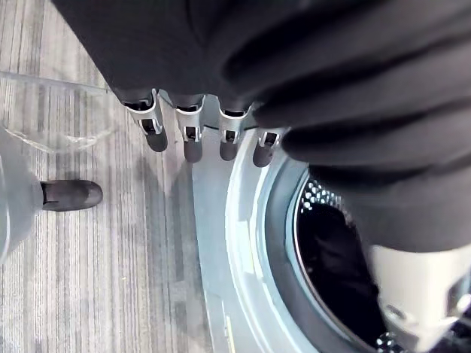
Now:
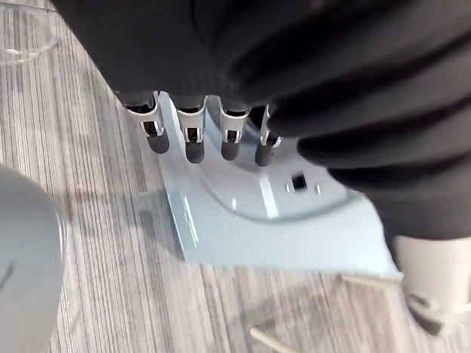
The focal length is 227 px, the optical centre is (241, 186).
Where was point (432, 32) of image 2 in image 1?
on the gripper
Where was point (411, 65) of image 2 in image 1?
on the gripper
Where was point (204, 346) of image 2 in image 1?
out of view
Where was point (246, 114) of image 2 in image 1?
on the gripper
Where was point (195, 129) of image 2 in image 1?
on the gripper
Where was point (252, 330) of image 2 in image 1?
out of view
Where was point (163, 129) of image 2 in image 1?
on the gripper
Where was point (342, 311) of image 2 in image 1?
out of view
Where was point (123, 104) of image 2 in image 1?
on the gripper
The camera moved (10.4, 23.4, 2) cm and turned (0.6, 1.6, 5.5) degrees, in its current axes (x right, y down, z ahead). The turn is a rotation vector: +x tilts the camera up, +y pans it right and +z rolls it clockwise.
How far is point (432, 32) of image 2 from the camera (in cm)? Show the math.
In image 1: it moves with the camera, so can't triangulate
Depth by eye ≈ 4.4 cm
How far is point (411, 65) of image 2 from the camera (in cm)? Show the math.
In image 1: it moves with the camera, so can't triangulate
Depth by eye ≈ 4.9 cm
